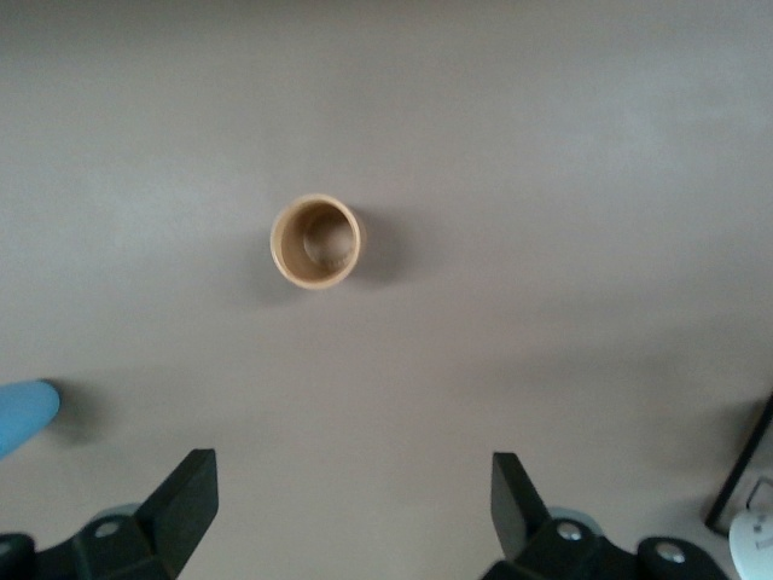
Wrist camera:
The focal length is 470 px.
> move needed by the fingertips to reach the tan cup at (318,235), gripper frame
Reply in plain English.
Move the gripper 6.6 cm to the left, 8.1 cm up and 37.8 cm forward.
